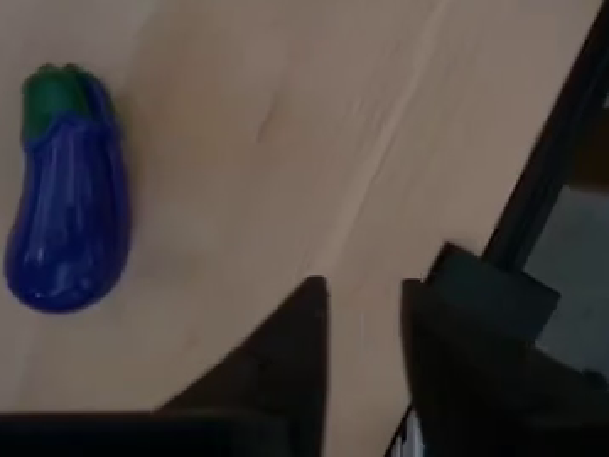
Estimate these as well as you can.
teleop check: sideways distance from claw to the eggplant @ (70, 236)?
left 8.3 centimeters
remaining fingertip advance to the eggplant?
5.2 centimeters
